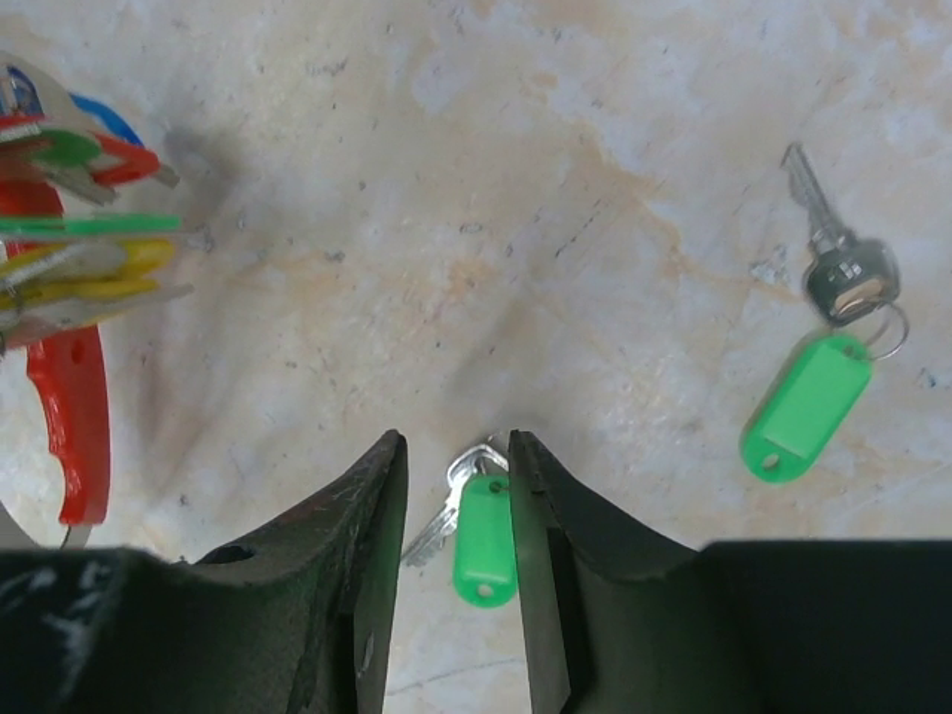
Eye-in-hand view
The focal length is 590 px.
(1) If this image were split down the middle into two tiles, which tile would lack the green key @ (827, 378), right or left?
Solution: left
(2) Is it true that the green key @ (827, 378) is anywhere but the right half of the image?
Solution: no
